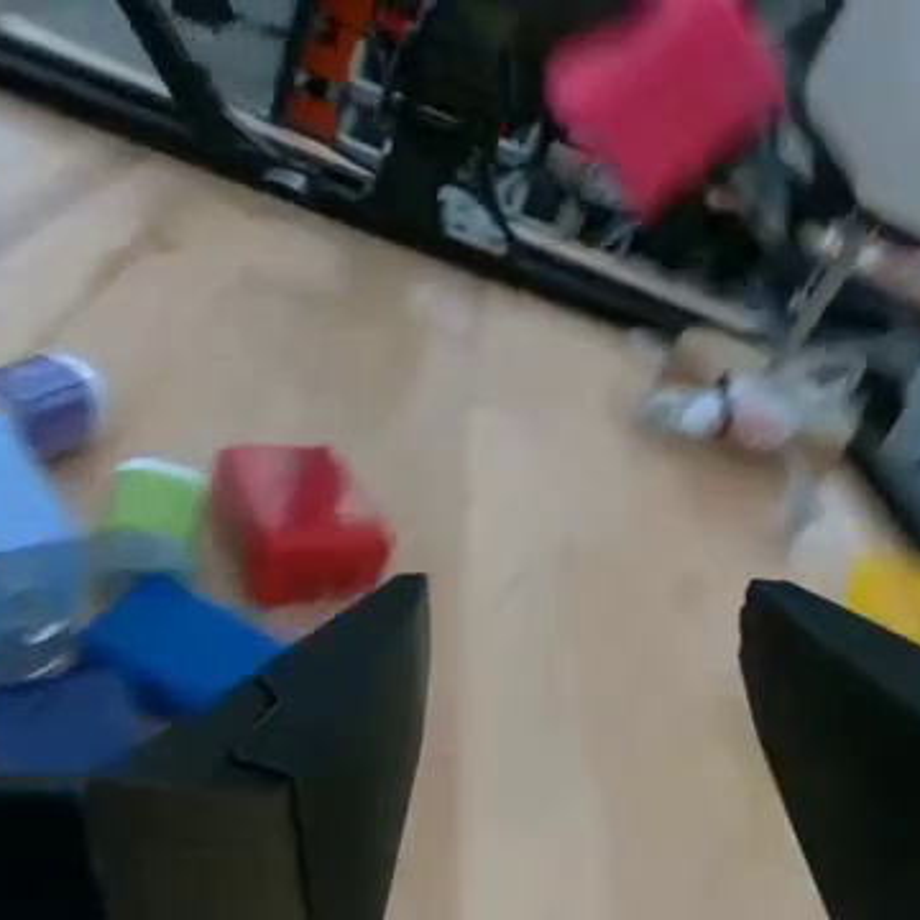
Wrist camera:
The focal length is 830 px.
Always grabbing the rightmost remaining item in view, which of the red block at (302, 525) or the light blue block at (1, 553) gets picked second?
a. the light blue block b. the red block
a
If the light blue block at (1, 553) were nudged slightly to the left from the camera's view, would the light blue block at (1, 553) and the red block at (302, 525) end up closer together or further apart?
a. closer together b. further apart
b
